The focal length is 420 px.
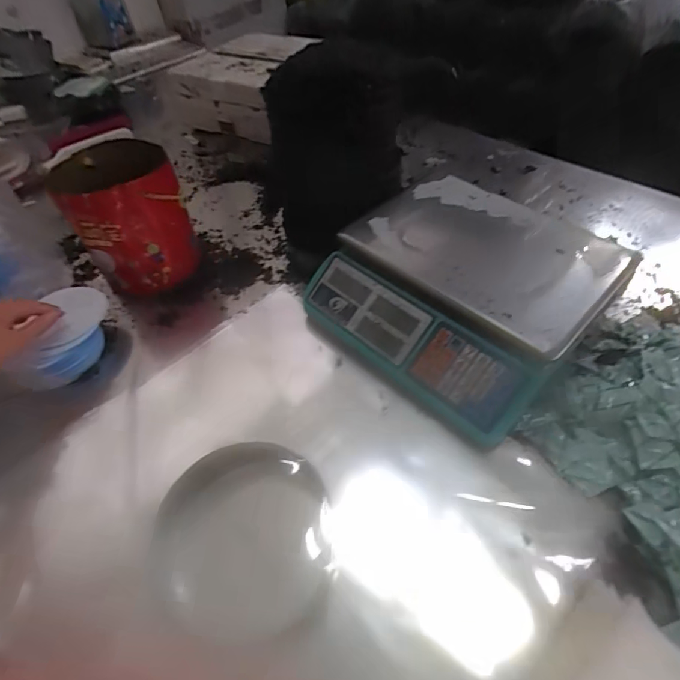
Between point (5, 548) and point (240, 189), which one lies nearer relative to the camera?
point (5, 548)

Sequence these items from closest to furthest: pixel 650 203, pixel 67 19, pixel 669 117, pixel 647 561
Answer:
pixel 647 561, pixel 650 203, pixel 669 117, pixel 67 19

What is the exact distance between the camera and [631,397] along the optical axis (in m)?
0.477

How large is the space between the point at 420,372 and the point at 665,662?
1.061 ft

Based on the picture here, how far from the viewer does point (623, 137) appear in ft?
3.953

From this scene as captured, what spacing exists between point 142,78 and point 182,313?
3.269ft

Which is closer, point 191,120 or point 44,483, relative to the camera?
point 44,483

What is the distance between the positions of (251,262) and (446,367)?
39.1 centimetres

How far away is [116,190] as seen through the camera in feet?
1.831

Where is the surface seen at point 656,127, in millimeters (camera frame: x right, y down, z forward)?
(862, -581, 1153)

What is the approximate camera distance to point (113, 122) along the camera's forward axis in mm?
1056

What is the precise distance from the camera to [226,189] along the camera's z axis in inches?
33.48

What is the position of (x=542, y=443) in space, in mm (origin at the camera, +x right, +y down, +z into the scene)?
(231, 118, 481)

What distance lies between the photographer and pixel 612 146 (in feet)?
4.064

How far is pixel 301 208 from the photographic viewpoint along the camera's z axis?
2.775 feet

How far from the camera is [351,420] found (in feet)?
1.747

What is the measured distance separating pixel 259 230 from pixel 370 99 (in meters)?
0.298

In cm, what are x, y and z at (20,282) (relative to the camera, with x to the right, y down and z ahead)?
(-48.5, -8.7, 64.2)

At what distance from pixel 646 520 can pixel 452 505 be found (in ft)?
0.616

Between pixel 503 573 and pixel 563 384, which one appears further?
pixel 563 384

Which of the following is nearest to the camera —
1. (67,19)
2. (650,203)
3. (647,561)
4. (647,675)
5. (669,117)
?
(647,675)

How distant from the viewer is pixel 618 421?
0.476 meters

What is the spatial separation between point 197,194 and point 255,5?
45.47 inches
